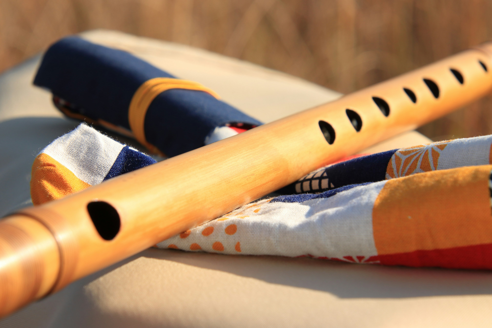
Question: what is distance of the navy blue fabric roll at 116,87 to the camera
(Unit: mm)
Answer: Somewhere near 476 millimeters.

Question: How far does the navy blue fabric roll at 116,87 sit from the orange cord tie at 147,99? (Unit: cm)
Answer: roughly 3.0 centimeters

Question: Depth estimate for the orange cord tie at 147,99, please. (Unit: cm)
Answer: I'd say 46.1 centimeters.

